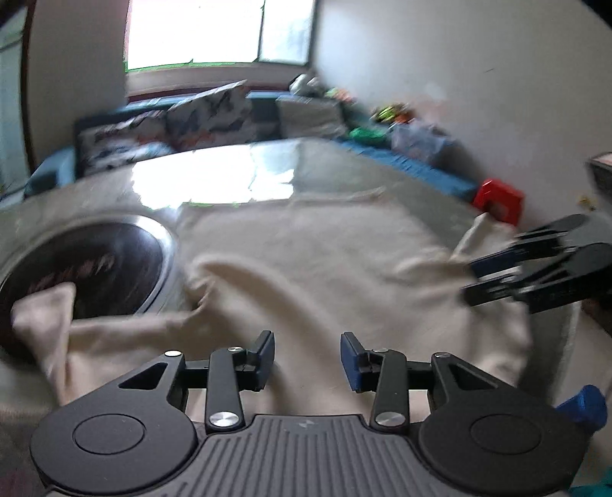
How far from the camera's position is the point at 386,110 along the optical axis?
81.83 inches

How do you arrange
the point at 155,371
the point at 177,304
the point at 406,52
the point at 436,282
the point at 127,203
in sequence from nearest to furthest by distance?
the point at 155,371 → the point at 177,304 → the point at 436,282 → the point at 127,203 → the point at 406,52

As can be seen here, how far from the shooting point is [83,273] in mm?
219

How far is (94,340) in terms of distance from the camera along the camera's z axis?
15.4cm

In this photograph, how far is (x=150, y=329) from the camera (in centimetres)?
16.4

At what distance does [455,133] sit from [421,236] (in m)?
1.987

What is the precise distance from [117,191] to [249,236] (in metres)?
0.279

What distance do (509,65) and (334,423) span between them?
2.262 metres

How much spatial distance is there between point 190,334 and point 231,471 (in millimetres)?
135

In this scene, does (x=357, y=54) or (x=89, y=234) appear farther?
(x=357, y=54)

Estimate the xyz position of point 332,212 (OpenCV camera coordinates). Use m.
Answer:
(0.027, -0.070, 0.341)

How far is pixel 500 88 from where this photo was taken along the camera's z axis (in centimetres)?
133.6

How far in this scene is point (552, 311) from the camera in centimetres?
24.2

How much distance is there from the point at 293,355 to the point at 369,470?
128mm

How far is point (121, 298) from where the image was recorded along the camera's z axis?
206 millimetres

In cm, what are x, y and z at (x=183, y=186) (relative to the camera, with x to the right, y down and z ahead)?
(-19.4, -12.7, 38.9)

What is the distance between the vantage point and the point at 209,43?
198.8 cm

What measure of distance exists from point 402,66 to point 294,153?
6.996 ft

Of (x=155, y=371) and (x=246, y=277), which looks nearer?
(x=155, y=371)

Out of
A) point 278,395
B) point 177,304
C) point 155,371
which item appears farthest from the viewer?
point 177,304

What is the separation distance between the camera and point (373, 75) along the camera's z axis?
2147 mm

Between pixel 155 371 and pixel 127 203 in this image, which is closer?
pixel 155 371

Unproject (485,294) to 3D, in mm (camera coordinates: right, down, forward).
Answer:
(145, 20, 206)
